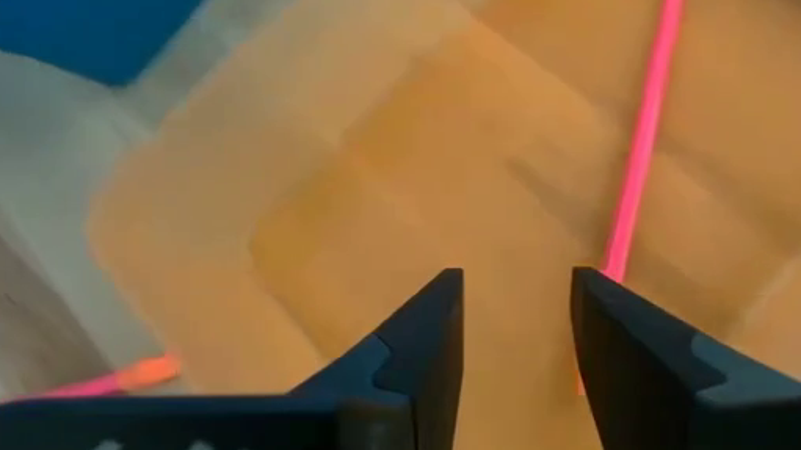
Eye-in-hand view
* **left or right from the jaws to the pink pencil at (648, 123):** right
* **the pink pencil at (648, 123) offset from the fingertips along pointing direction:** 0.105m
